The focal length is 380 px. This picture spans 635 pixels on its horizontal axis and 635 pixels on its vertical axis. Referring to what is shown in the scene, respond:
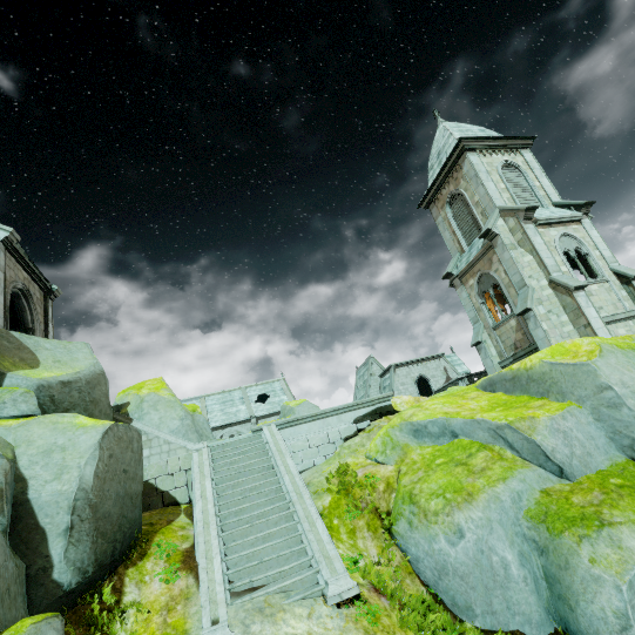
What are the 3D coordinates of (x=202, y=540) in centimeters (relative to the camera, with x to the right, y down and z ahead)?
(-288, 563, 935)

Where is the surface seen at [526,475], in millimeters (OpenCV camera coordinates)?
(5425, 4122, 9392)

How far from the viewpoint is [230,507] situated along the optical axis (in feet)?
35.4

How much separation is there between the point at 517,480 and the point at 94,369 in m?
12.7

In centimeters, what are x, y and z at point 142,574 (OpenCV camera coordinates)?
(-400, 592, 854)

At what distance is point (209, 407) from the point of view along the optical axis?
5207cm

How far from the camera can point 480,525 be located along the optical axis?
8517 millimetres

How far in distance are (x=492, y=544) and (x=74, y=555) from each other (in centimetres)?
889

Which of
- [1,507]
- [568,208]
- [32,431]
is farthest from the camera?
[568,208]

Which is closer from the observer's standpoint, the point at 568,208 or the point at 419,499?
the point at 419,499

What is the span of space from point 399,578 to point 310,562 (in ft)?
7.36

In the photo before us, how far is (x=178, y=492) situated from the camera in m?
12.5

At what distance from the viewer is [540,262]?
18736 millimetres

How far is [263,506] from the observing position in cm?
1066

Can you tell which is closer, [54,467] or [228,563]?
[54,467]

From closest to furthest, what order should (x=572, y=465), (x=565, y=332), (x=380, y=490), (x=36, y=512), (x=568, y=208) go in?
(x=36, y=512), (x=572, y=465), (x=380, y=490), (x=565, y=332), (x=568, y=208)

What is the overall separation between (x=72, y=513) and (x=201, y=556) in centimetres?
310

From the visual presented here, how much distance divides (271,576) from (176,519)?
156 inches

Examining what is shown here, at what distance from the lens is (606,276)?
1894cm

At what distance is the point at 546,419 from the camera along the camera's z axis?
33.5ft

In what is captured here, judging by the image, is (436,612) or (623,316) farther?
(623,316)

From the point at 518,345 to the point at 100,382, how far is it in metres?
19.4

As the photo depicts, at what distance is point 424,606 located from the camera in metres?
8.03
